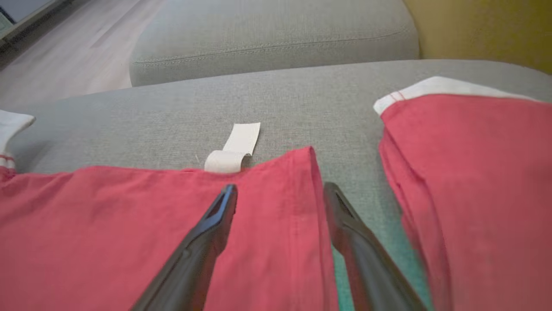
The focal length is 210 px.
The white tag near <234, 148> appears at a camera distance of 16.5cm.
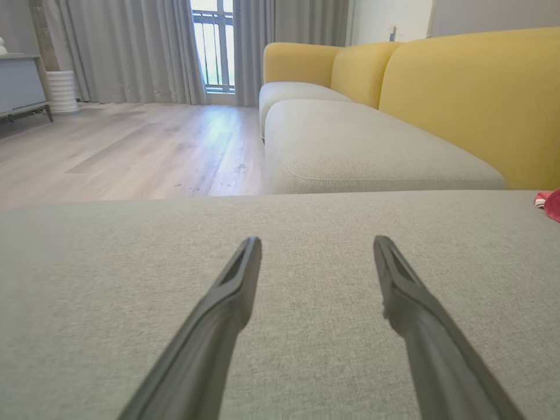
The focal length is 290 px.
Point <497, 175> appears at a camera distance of 60.7cm.
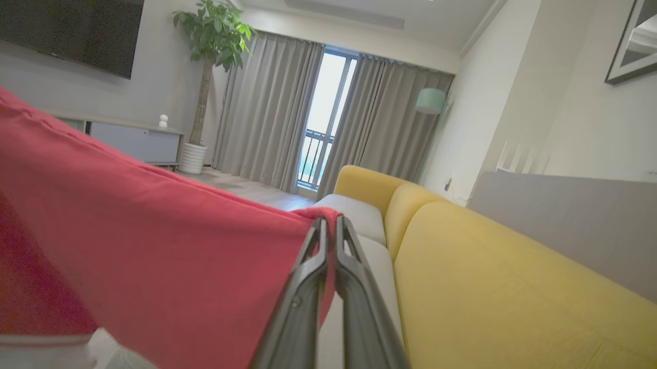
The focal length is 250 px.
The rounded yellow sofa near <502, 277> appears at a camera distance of 43.8cm.
